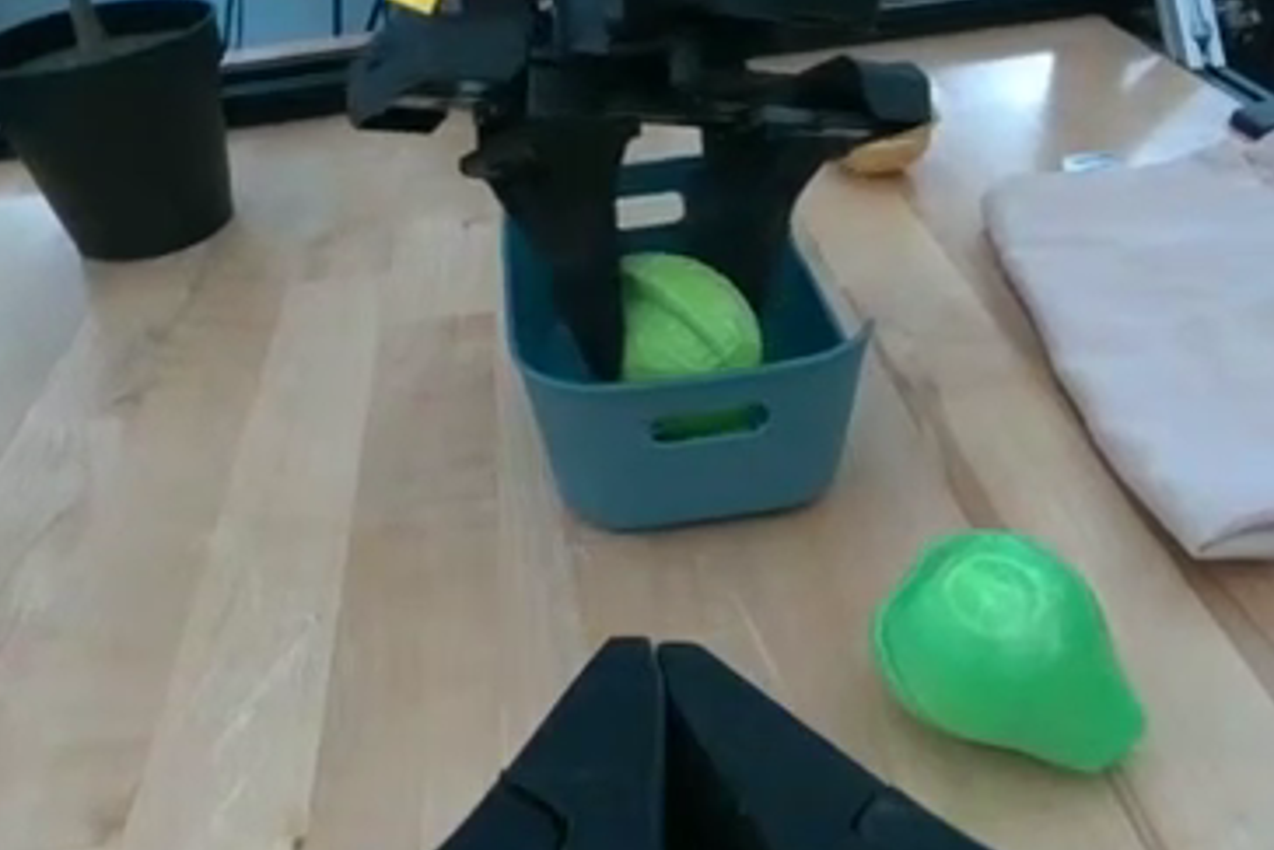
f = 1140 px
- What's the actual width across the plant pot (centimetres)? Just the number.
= 9.7
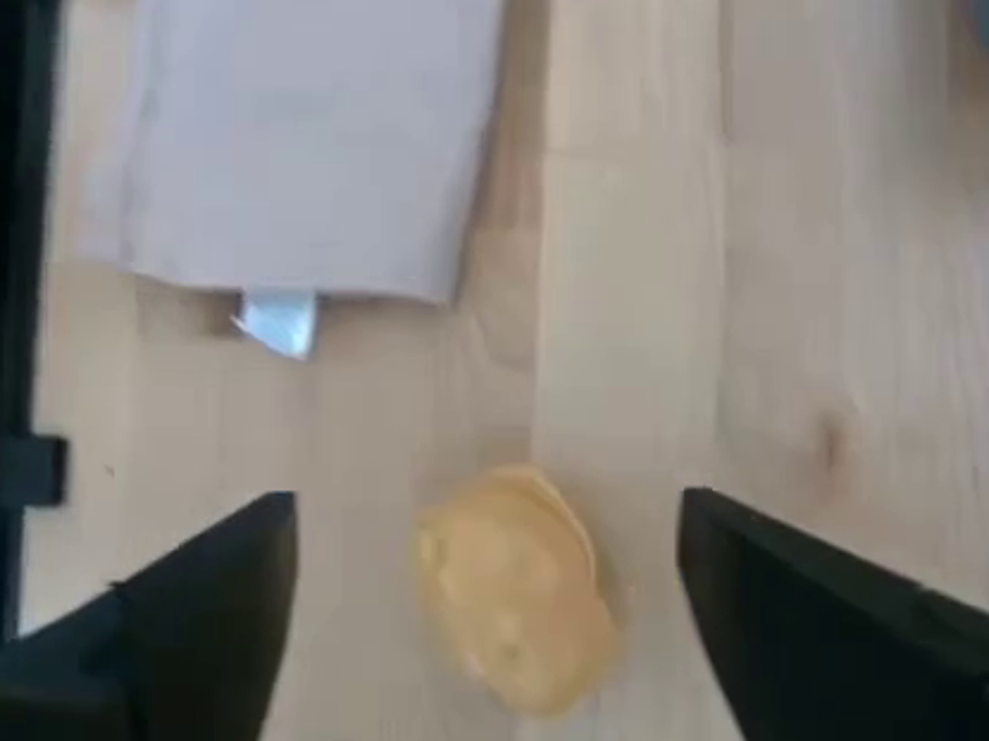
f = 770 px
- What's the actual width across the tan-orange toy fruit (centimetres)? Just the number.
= 3.9
